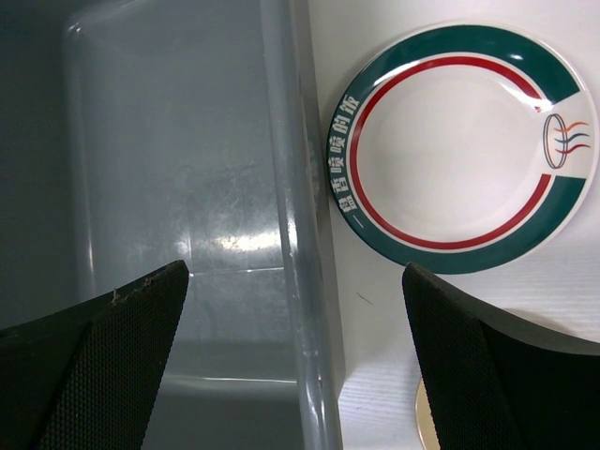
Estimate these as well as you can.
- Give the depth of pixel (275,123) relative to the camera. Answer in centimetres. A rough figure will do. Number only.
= 21
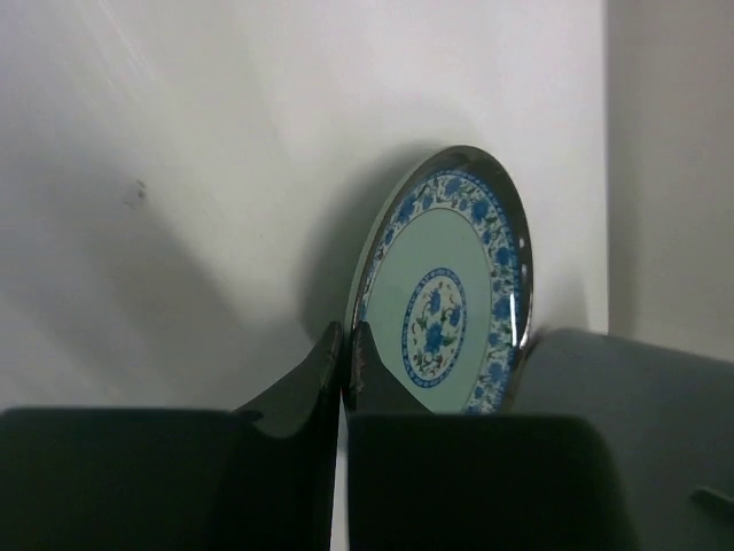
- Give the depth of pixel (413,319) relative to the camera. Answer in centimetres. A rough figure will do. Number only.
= 19
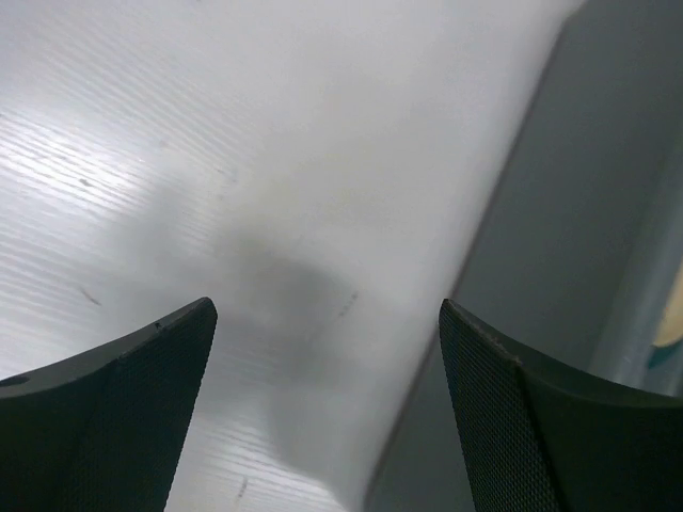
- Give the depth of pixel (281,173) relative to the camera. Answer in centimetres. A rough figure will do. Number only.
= 25
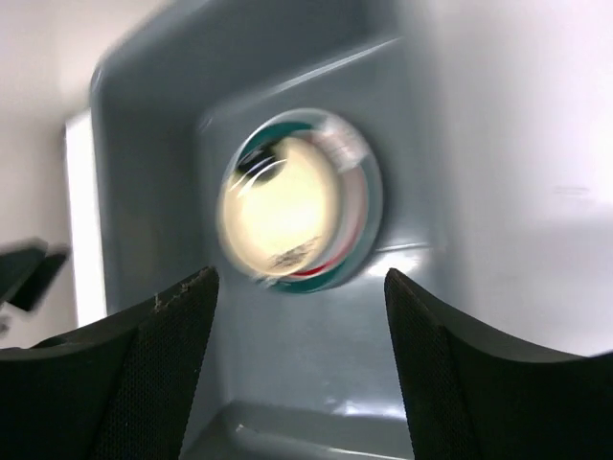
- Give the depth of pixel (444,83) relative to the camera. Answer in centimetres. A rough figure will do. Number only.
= 36
